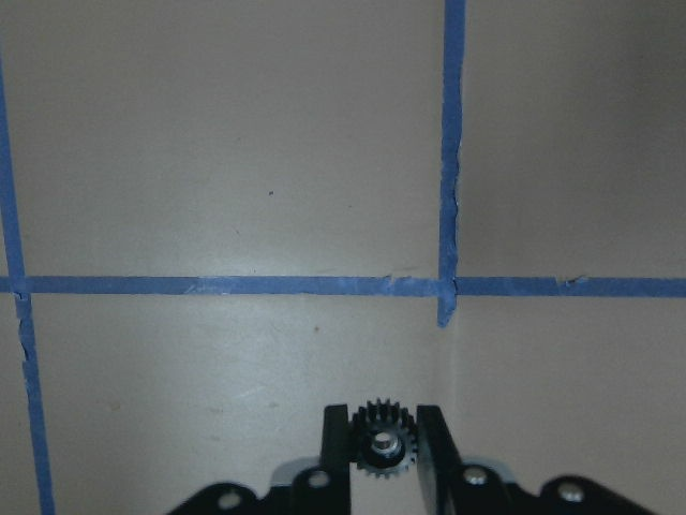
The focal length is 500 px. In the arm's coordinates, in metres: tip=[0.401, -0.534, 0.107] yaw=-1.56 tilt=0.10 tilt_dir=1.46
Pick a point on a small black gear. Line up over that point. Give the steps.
Small black gear: at (384, 429)
Spot straight below the gripper: (381, 437)
Error right in the picture ≈ 0.001 m
Error up in the picture ≈ 0.008 m
Picture right, in the arm's axes = (cos(yaw), sin(yaw)) = (cos(-1.56), sin(-1.56)) = (0.011, -1.000)
Picture up, in the arm's axes = (-sin(yaw), cos(yaw)) = (1.000, 0.011)
Move = error right × picture right + error up × picture up = 0.001 × (0.011, -1.000) + 0.008 × (1.000, 0.011) = (0.008, -0.001) m
Target = tip + move = (0.401, -0.534) + (0.008, -0.001) = (0.409, -0.535) m
Length of the move = √(0.008² + (-0.001)²) = 0.008 m
Already lined up (within 0.02 m)? 0.008 < 0.02, so yes
